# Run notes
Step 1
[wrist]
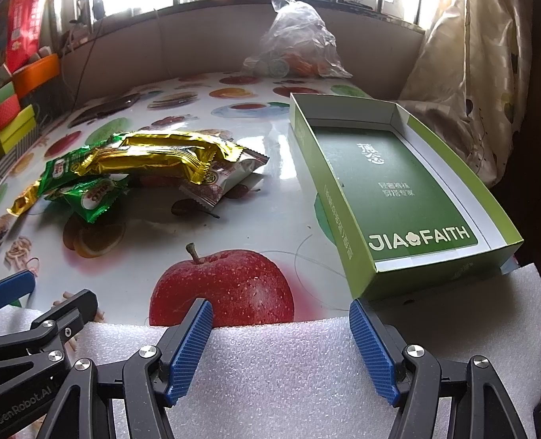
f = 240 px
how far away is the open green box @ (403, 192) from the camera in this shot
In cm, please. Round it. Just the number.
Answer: 19
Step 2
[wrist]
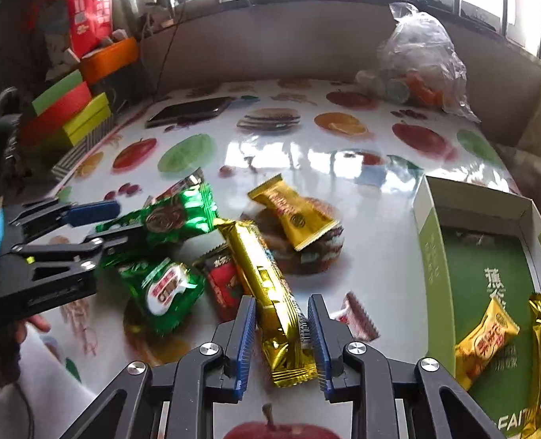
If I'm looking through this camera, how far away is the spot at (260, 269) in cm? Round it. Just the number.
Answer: 14
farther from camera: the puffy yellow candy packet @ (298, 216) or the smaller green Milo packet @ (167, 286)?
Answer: puffy yellow candy packet
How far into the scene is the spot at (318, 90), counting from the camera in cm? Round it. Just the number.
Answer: 42
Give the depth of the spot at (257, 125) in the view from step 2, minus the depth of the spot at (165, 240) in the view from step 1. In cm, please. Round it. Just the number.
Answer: 18
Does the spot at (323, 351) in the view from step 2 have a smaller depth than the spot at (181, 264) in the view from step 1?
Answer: yes
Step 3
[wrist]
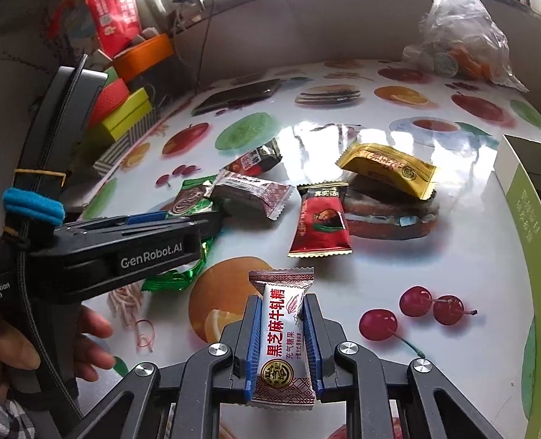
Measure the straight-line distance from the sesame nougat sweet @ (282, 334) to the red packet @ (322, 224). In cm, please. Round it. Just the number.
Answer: 8
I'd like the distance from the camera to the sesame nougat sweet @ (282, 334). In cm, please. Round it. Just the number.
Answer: 10
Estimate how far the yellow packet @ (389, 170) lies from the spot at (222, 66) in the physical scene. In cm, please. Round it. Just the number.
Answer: 58
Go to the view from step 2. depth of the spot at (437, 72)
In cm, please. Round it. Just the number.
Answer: 27
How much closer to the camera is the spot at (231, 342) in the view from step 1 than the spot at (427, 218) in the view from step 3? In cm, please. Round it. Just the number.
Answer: 3
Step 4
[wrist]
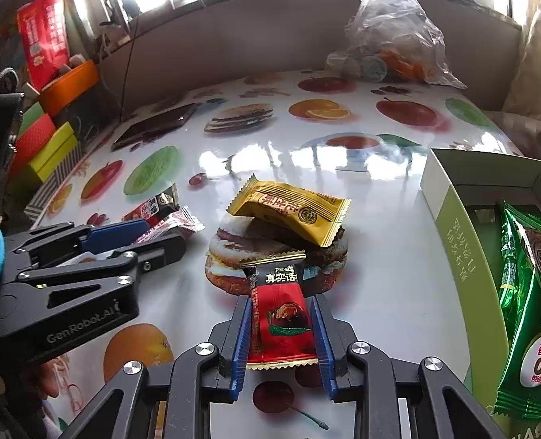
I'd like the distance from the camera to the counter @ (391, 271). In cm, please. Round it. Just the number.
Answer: 13
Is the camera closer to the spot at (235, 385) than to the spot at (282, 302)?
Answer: yes
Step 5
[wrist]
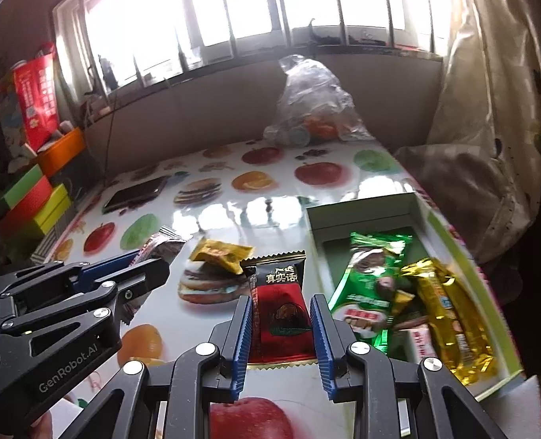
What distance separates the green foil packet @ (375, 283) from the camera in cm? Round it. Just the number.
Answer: 18
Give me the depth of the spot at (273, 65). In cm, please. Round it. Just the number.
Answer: 53
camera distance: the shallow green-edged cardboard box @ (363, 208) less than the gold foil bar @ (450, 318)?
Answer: no
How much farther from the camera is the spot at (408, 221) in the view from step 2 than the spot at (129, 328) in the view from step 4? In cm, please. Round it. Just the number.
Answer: 5
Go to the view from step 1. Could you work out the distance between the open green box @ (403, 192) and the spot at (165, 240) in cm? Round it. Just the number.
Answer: 19
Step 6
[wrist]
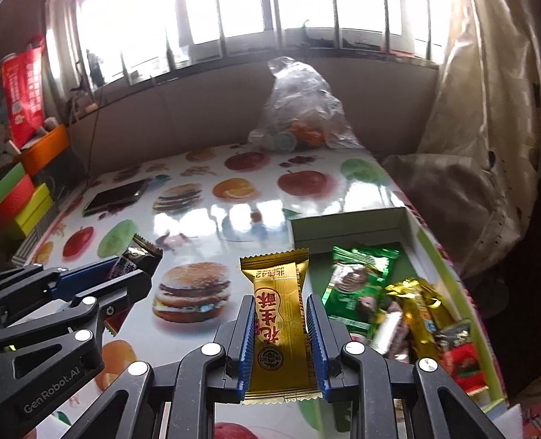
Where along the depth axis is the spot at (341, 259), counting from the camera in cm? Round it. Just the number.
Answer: 22
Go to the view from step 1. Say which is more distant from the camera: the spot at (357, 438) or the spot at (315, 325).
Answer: spot at (315, 325)
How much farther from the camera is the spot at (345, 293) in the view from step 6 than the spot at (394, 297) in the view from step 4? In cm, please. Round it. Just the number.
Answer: 6
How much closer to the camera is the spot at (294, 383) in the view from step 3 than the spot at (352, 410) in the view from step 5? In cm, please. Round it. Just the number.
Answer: 6
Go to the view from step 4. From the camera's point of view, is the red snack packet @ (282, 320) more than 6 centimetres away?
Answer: yes
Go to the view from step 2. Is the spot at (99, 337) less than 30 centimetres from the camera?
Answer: yes
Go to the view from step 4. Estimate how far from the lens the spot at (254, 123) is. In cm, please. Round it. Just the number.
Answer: 29
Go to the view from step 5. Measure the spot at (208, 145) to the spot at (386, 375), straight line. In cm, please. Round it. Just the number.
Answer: 66
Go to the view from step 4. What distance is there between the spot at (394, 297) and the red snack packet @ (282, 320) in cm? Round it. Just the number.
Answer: 6
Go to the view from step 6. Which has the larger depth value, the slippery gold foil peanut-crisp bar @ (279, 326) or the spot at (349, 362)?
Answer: slippery gold foil peanut-crisp bar @ (279, 326)
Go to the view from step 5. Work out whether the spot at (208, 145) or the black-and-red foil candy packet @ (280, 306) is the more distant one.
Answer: spot at (208, 145)
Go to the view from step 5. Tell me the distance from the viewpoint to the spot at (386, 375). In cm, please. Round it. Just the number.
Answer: 6
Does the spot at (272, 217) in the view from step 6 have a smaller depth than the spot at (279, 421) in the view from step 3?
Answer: no
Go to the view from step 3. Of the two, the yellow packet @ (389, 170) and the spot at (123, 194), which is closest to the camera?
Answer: yellow packet @ (389, 170)
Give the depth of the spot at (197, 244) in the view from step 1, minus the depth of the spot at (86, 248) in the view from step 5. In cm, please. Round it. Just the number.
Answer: -22
